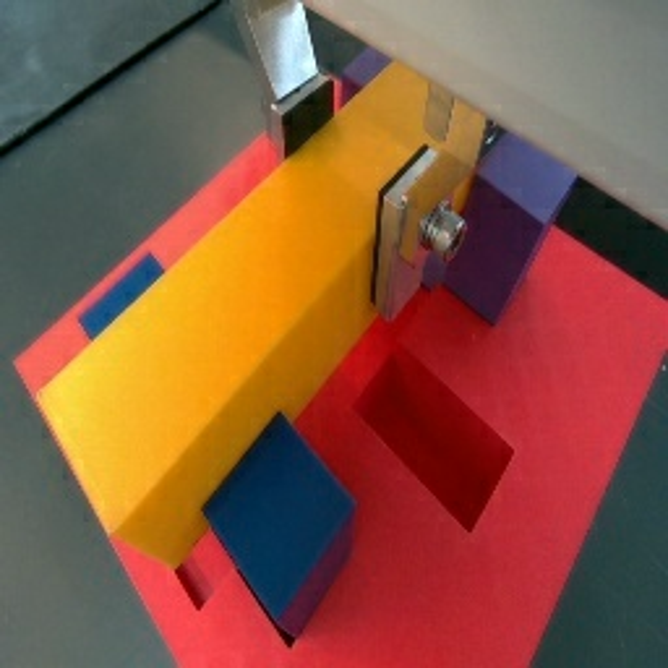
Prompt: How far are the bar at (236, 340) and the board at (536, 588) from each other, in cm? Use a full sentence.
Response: The segment joining the bar at (236, 340) and the board at (536, 588) has a length of 12.8 cm.

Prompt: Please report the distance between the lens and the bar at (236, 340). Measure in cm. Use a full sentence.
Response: Along the camera's viewing axis, the bar at (236, 340) is 10.3 cm out.

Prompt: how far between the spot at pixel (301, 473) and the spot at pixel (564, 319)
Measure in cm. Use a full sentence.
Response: In the real scene, the spot at pixel (301, 473) and the spot at pixel (564, 319) are separated by 14.8 cm, point to point.

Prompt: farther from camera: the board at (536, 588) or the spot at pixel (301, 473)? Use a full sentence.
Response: From the camera's viewpoint, the farther of the board at (536, 588) and the spot at pixel (301, 473) is the board at (536, 588).

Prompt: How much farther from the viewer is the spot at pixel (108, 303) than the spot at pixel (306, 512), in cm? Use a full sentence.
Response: The spot at pixel (108, 303) sits deeper in the scene than the spot at pixel (306, 512), by 3.0 cm.

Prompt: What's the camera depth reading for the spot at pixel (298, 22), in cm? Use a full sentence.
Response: The spot at pixel (298, 22) lies at roughly 12.4 cm from the camera.

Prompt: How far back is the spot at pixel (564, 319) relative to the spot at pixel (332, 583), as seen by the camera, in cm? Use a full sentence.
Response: How much farther the spot at pixel (564, 319) is than the spot at pixel (332, 583) from the camera: 4.2 cm.

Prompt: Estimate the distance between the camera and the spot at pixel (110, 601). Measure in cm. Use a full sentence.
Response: From where the picture was taken, the spot at pixel (110, 601) is about 20.3 cm away.

